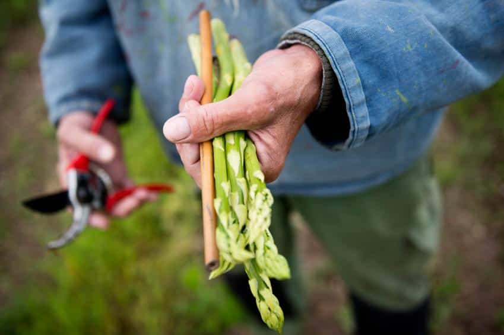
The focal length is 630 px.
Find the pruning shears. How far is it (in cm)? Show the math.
Pixel: (85, 190)
Endpoints: (47, 246), (114, 102)
Apparent size = √((114 - 47)² + (246 - 102)²) = 159 px
Real size ≈ 19.6 cm
Distance from the camera = focal length · real size / apparent size = 630 · 19.6 / 159 = 77.7 cm
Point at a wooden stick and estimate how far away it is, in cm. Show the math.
Pixel: (206, 149)
Endpoints: (205, 10), (210, 268)
Apparent size = √((210 - 205)² + (268 - 10)²) = 258 px
Real size ≈ 21.5 cm
Distance from the camera = focal length · real size / apparent size = 630 · 21.5 / 258 = 52.5 cm
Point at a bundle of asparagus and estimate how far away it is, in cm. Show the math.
Pixel: (242, 187)
Endpoints: (214, 19), (270, 327)
Apparent size = √((270 - 214)² + (327 - 19)²) = 313 px
Real size ≈ 25.9 cm
Distance from the camera = focal length · real size / apparent size = 630 · 25.9 / 313 = 52.1 cm
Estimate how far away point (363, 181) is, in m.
0.74
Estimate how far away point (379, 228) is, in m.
0.80
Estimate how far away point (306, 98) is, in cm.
54.5
